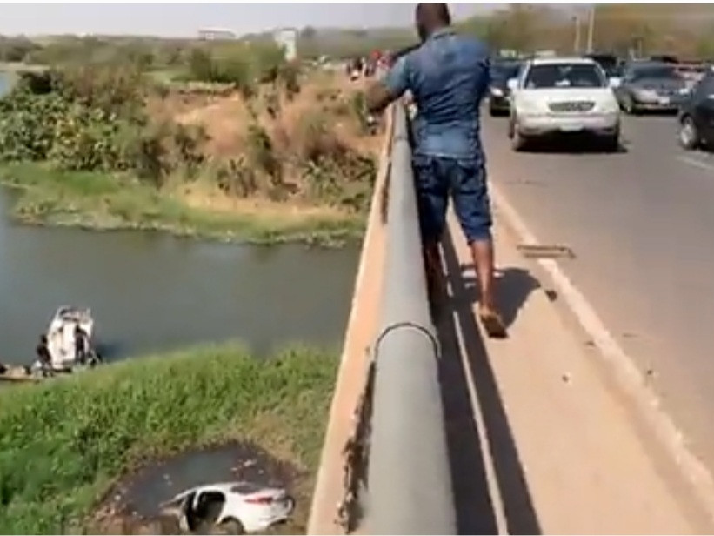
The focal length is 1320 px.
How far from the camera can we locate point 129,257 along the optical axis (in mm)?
36479

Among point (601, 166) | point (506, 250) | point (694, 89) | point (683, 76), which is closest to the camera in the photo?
point (506, 250)

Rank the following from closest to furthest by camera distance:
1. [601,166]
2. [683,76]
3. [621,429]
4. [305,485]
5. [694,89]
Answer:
[621,429]
[305,485]
[601,166]
[694,89]
[683,76]

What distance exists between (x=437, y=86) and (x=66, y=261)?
30799mm

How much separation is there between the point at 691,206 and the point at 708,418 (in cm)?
972

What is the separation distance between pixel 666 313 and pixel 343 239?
2912 cm

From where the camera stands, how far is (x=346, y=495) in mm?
3839

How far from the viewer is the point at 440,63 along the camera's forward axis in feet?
21.1

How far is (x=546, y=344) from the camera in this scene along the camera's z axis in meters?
6.99

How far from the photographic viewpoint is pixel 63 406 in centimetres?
1848

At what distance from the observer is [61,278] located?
33907 millimetres

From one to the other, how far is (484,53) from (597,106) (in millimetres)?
17041

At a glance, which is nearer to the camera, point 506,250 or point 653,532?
point 653,532

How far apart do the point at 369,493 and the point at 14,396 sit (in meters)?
17.1

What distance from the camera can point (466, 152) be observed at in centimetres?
665

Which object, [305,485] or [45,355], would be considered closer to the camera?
[305,485]

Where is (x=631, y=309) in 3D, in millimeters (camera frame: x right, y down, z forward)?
(1790, 269, 8661)

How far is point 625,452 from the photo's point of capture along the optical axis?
17.1 ft

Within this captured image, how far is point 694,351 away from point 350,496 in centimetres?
415

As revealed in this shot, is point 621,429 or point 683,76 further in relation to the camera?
point 683,76

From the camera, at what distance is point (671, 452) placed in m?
5.22

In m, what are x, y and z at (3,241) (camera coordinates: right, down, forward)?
(-10.52, -0.79, 38.91)

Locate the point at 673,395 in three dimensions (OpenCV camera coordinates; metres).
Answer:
(1.51, 0.61, 6.34)
